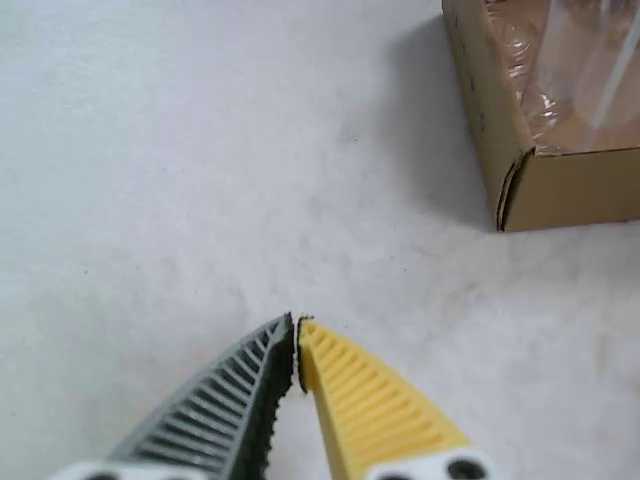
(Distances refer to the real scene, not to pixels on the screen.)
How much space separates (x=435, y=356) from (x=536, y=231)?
72 millimetres

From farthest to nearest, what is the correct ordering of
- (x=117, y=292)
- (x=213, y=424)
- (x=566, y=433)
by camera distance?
(x=117, y=292)
(x=566, y=433)
(x=213, y=424)

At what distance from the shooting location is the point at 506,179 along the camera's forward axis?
6.93 inches

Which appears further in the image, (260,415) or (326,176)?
(326,176)

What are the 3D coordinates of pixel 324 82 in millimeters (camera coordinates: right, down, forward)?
(2, -94, 269)

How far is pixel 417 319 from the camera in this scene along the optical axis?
189 millimetres

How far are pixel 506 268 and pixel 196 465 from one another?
153 millimetres

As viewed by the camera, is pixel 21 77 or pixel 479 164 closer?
pixel 479 164

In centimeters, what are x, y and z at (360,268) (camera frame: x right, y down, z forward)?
(1.8, 1.3, 20.5)

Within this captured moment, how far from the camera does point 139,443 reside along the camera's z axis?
0.271ft

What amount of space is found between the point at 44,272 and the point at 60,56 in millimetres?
187

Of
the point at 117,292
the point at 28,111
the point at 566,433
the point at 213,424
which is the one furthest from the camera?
the point at 28,111

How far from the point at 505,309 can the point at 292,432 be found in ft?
0.32

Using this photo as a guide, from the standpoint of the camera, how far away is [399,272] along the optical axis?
0.20 m

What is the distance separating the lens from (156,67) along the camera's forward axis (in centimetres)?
30.6

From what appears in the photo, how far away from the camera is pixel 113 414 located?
0.627 ft

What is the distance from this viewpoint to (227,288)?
21.2 cm

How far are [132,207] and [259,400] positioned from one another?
182 mm

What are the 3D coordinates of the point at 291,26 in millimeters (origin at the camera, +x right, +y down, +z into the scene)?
(-20, -143, 302)

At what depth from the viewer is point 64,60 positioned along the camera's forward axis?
13.00 inches

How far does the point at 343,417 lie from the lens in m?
0.09

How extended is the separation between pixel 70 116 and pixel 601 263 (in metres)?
0.31
